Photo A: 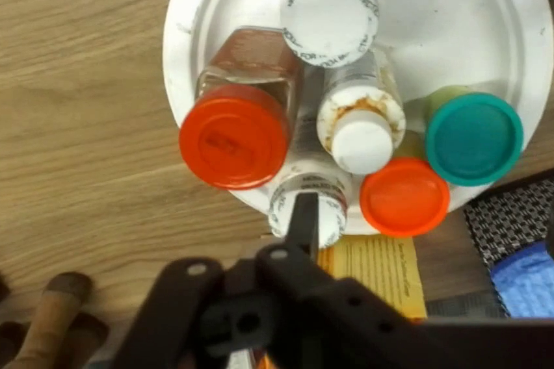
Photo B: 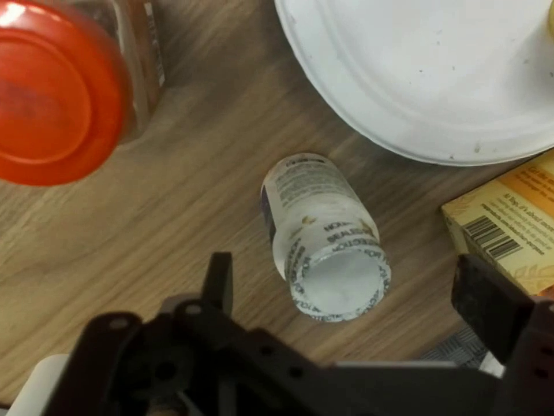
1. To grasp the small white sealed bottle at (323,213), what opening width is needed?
About 0.04 m.
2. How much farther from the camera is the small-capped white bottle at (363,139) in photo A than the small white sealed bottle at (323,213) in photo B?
0.04 m.
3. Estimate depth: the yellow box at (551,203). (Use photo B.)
About 0.21 m.
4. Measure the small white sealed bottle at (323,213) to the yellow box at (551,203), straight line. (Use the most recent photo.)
About 0.12 m.
